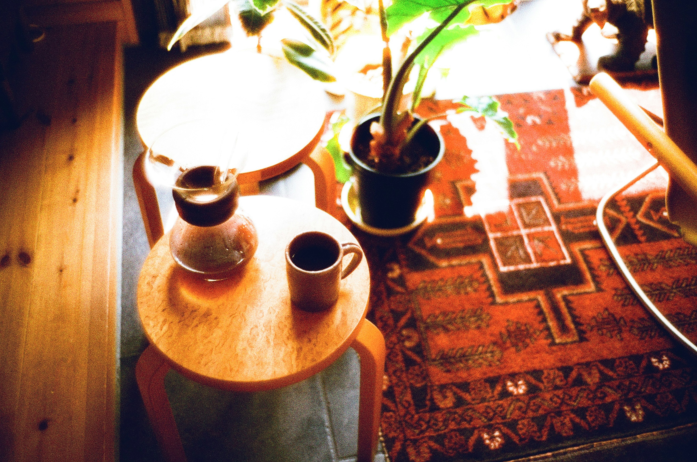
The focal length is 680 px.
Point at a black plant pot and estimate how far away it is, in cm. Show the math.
Location: (392, 188)
Opposite edges: (378, 227), (424, 125)
Size in the image = √((424 − 378)² + (227 − 125)²) = 112 px
True size ≈ 22.1 cm
Depth = focal length × true size / size in the image = 680 × 22.1 / 112 = 134.2 cm
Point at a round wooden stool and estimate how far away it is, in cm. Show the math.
Location: (250, 109)
Opposite edges: (158, 78), (332, 160)
Size in the image = √((332 − 158)² + (160 − 78)²) = 192 px
True size ≈ 33.4 cm
Depth = focal length × true size / size in the image = 680 × 33.4 / 192 = 118.3 cm
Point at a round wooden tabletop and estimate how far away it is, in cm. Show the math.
Location: (250, 308)
Opposite edges: (146, 331), (369, 281)
Size in the image = √((369 − 146)² + (331 − 281)²) = 229 px
True size ≈ 30.8 cm
Depth = focal length × true size / size in the image = 680 × 30.8 / 229 = 91.5 cm
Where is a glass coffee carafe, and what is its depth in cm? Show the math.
Location: (204, 195)
Opposite edges: (189, 121), (221, 278)
Size in the image = √((221 − 189)² + (278 − 121)²) = 160 px
True size ≈ 21.8 cm
Depth = focal length × true size / size in the image = 680 × 21.8 / 160 = 92.7 cm
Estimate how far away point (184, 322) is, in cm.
90.2
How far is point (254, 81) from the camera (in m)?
1.22
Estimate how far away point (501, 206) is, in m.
1.51
